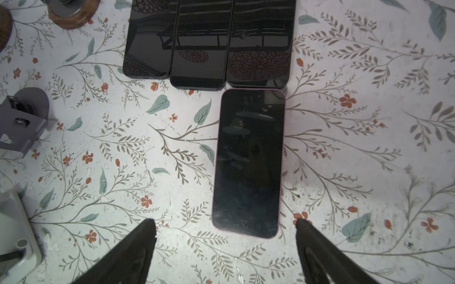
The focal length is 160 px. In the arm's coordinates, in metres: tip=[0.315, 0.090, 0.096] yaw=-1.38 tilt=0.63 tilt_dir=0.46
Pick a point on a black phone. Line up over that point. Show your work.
Black phone: at (199, 55)
Going straight down, the gripper lands at: (238, 198)
Error right in the picture ≈ -0.046 m
Error up in the picture ≈ 0.159 m
Picture right, in the arm's axes = (cos(yaw), sin(yaw)) = (cos(-1.38), sin(-1.38)) = (0.190, -0.982)
Picture up, in the arm's axes = (-sin(yaw), cos(yaw)) = (0.982, 0.190)
Move = error right * picture right + error up * picture up = -0.046 * (0.190, -0.982) + 0.159 * (0.982, 0.190) = (0.147, 0.075) m
Goal = tip + move = (0.315, 0.090) + (0.147, 0.075) = (0.462, 0.165) m
Length of the move = sqrt(0.147^2 + 0.075^2) = 0.165 m
Lined up to begin with (within 0.02 m)? 0.165 >= 0.02, so no
